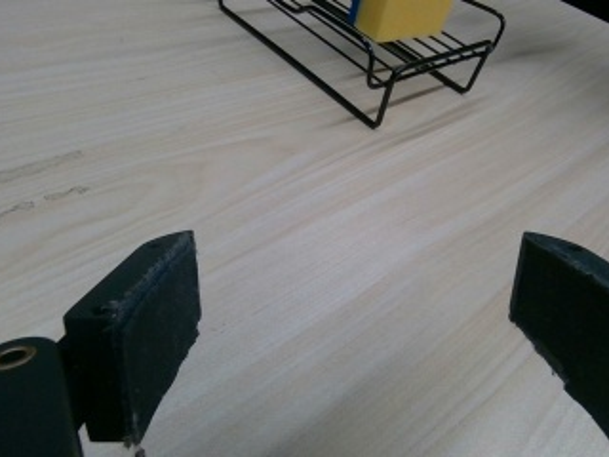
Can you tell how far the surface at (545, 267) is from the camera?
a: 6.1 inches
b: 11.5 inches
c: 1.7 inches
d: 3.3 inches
d
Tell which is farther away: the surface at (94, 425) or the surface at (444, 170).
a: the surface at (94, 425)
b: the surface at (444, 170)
b
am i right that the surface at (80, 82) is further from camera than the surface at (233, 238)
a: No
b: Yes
b
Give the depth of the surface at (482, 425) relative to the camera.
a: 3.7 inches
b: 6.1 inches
b
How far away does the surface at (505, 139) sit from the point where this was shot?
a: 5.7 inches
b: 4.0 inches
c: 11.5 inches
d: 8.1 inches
c
